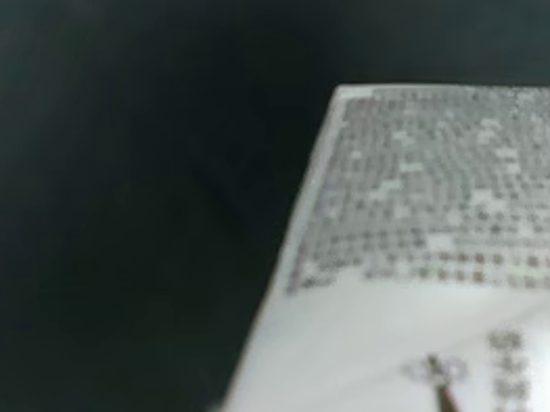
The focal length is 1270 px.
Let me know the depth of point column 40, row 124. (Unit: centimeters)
Roughly 31.8 cm.
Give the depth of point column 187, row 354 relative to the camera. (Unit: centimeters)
Around 34.3 cm.
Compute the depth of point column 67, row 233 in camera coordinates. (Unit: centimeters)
Looks like 32.2 cm.
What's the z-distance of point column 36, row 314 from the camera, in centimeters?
Maybe 31.8 cm.
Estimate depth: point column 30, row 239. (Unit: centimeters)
The depth is 31.7 cm.
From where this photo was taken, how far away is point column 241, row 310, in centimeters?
Point column 241, row 310 sits about 35.4 cm away.
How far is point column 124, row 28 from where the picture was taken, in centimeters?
The depth is 33.1 cm.
